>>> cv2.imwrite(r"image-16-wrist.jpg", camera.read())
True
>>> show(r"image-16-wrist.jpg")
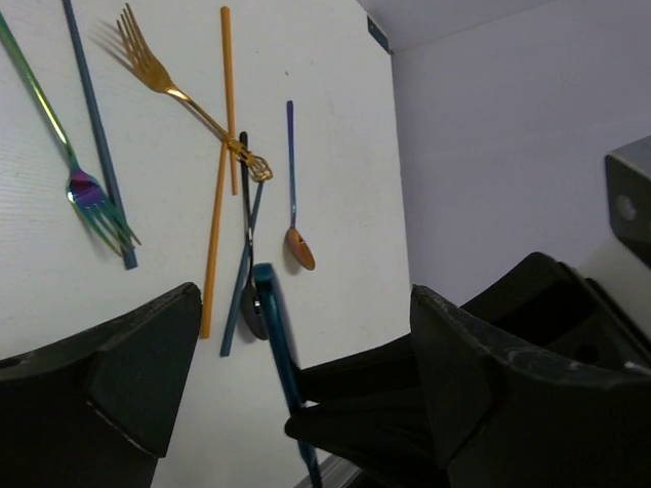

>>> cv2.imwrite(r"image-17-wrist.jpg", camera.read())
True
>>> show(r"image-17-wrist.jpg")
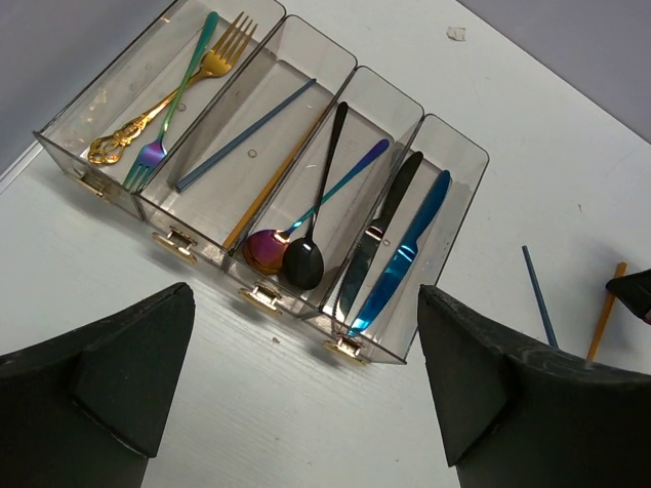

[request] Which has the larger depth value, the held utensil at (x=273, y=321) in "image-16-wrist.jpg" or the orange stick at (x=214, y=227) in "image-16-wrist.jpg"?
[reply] orange stick
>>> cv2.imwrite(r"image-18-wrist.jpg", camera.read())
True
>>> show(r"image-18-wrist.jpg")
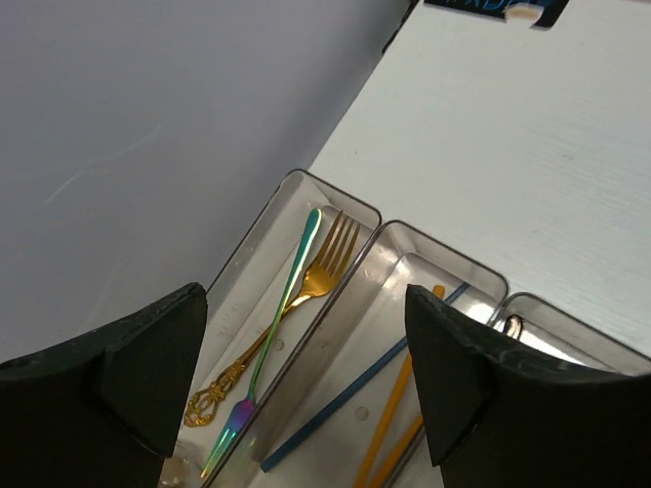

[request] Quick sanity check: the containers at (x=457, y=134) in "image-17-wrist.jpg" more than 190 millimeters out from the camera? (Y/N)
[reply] Y
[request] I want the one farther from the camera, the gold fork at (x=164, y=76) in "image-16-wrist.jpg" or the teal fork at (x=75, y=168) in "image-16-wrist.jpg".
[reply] gold fork
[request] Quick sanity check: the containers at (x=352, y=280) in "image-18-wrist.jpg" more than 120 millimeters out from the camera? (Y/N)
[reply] Y
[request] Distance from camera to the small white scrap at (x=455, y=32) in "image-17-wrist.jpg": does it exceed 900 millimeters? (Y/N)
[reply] N
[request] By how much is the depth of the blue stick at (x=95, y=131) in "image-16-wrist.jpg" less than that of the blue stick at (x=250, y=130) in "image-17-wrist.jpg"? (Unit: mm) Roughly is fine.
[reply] 114
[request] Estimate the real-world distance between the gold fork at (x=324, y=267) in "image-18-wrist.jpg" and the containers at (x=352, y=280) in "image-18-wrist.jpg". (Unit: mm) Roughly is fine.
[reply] 64
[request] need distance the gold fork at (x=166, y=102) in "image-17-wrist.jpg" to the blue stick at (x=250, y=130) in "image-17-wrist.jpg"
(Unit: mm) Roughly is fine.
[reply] 81
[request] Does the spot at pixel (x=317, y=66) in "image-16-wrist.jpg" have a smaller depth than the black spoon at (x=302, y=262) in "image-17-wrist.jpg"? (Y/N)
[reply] N
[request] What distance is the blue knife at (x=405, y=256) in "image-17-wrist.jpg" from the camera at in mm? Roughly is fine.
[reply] 402
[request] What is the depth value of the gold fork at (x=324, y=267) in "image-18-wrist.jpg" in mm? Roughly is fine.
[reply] 301
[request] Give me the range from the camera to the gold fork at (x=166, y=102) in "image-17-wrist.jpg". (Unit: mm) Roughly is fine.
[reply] 372
